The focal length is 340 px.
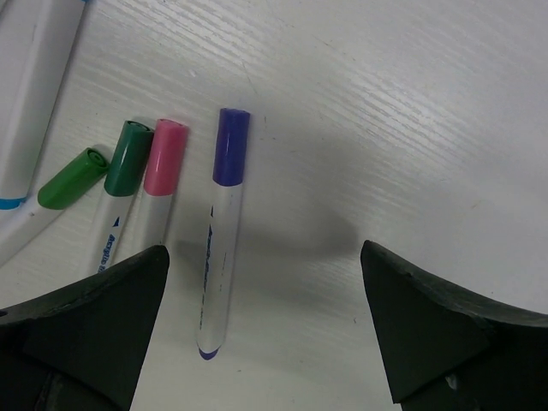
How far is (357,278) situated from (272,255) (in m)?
0.04

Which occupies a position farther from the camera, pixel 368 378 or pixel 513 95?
pixel 368 378

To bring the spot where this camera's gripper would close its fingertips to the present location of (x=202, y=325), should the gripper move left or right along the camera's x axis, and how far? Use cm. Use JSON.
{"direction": "left", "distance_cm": 3.1}

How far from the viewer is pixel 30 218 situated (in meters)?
0.14

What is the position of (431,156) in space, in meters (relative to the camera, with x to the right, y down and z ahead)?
(0.068, -0.023, 0.147)

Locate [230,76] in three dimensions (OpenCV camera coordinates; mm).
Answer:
(-18, -52, 134)

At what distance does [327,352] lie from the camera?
0.593 ft

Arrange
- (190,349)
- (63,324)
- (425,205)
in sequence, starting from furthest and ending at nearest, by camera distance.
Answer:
(190,349) > (425,205) > (63,324)

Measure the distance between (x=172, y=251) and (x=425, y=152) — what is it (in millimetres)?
122

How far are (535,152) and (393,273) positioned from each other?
0.316ft

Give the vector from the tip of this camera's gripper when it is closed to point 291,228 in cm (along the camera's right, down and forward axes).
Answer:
(1.3, -1.0, 0.7)

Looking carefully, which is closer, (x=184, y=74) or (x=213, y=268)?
(x=184, y=74)

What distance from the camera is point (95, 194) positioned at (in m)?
0.15

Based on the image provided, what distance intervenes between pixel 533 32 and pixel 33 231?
22.4cm

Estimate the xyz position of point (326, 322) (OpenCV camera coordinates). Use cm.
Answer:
(2.6, 5.9, 17.4)

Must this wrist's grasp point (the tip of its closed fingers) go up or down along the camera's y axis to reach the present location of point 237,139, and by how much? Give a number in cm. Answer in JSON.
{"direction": "up", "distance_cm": 4.6}

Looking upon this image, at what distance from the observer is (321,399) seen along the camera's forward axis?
19.2cm

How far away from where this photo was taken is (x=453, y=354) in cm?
7.3

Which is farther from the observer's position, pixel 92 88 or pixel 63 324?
pixel 92 88

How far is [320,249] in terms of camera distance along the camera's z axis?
160 millimetres

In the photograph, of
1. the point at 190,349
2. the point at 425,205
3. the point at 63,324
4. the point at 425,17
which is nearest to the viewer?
the point at 63,324

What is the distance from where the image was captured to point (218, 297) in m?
0.16

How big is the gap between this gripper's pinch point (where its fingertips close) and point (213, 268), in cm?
2.6

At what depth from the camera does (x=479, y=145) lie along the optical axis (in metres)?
0.15

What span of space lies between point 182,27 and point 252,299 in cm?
12.3

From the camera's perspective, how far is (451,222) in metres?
0.16

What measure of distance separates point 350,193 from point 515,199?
0.255ft
